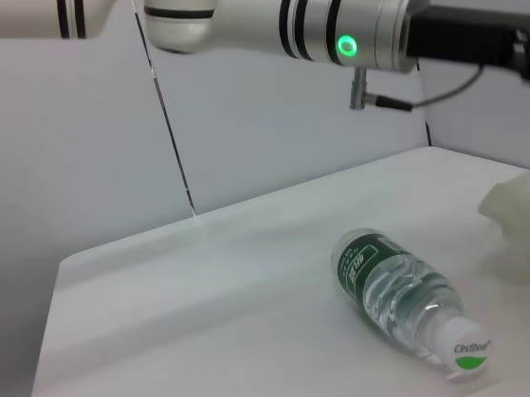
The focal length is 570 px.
Could you tell me the width of the bottle? Answer: 6.1 cm
